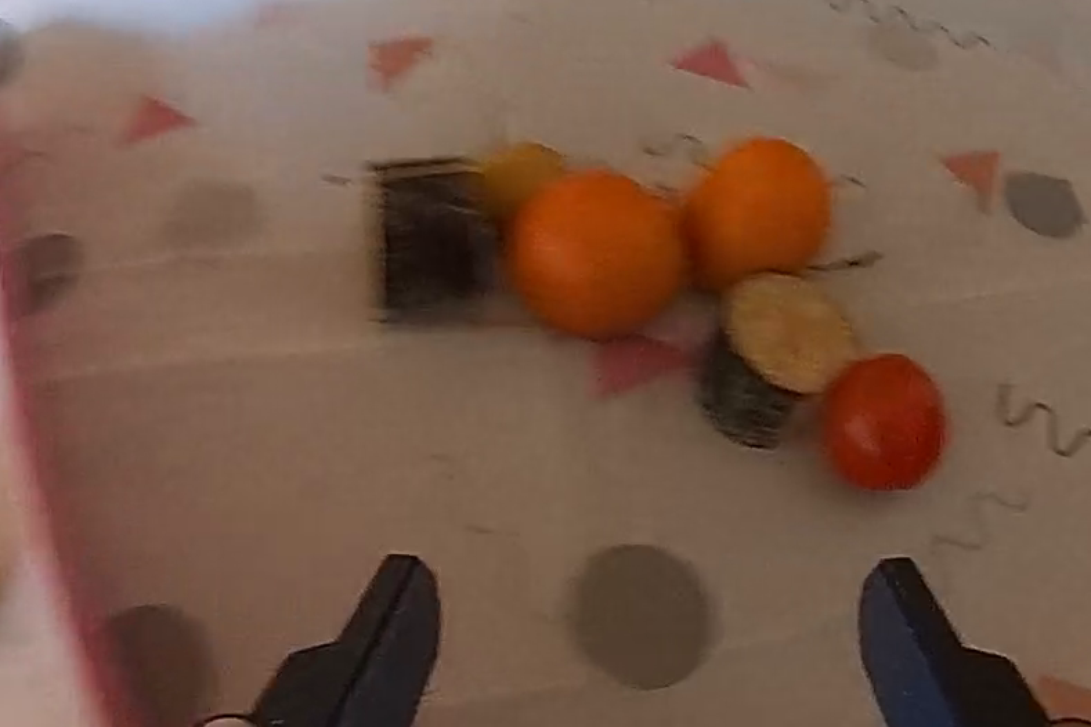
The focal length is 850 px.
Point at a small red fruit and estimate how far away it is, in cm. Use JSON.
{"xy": [878, 409], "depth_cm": 17.9}
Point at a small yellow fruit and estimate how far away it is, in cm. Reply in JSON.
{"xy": [510, 173], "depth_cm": 20.5}
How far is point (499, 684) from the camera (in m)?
0.156
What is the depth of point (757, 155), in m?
0.202
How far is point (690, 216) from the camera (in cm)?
20.2
